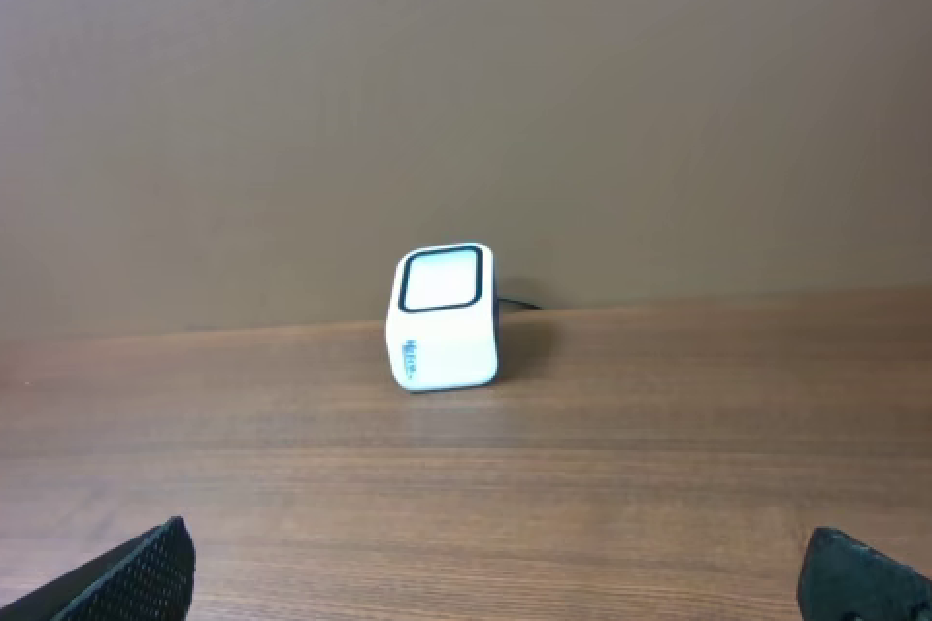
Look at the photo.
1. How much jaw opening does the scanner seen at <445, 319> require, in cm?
9.2 centimetres
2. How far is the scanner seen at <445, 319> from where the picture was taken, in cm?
50.8 centimetres
